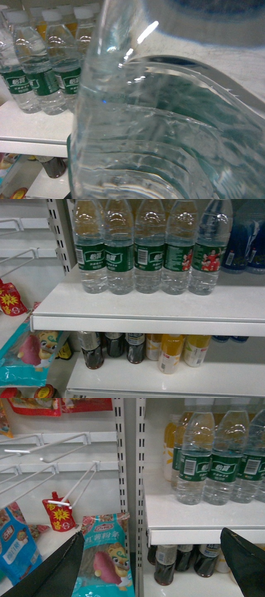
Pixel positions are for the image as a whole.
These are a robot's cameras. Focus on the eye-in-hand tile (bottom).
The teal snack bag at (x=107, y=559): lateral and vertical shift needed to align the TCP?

left: 9.0cm, then down: 32.9cm

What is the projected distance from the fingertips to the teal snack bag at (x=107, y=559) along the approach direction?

26.3cm

